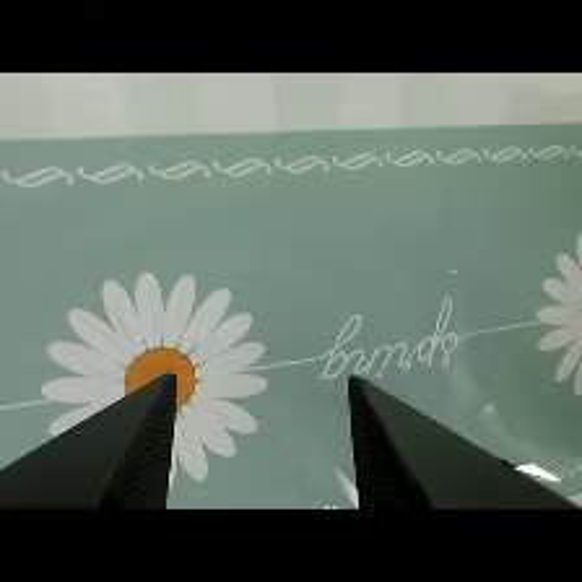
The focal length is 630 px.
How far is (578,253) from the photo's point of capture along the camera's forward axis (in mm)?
429

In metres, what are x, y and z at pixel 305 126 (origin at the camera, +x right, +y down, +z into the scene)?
(0.019, -0.098, 0.349)

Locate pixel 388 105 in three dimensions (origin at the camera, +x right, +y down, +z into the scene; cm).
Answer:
(6.9, -11.5, 36.5)

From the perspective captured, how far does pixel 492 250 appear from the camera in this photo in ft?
1.324

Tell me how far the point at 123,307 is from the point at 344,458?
16.2 centimetres

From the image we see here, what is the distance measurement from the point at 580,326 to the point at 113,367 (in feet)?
1.050

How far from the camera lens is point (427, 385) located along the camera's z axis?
1.303 feet

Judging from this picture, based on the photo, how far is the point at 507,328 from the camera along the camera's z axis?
0.415 metres

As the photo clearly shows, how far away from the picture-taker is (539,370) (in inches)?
16.88

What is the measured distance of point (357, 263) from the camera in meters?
0.370

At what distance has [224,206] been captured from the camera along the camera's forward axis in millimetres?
338

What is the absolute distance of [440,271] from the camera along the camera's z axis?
39.1 centimetres

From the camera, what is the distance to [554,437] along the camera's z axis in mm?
440

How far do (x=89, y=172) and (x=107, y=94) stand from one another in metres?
0.040

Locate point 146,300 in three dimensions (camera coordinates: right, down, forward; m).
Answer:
(-0.065, -0.001, 0.328)

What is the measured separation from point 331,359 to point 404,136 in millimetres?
140

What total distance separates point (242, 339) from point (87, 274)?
0.091 metres

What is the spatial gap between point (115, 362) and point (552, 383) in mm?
298
